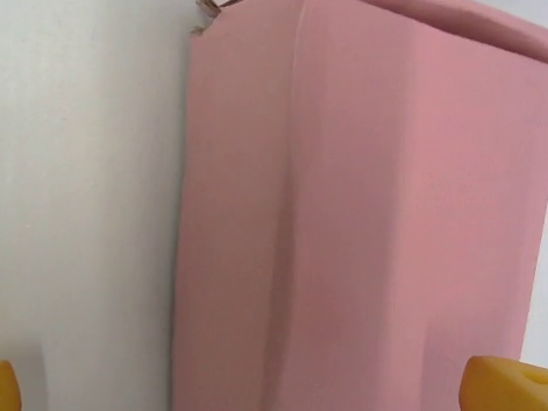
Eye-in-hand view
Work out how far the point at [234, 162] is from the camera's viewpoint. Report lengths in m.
Around 0.094 m
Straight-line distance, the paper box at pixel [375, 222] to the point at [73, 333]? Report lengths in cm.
Around 7.5 cm
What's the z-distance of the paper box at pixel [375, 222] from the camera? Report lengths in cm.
Around 8.8 cm
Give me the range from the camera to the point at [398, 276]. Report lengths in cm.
Around 9.4 cm
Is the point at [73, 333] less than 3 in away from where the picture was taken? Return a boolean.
False
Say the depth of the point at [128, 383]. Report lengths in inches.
Around 4.6 in
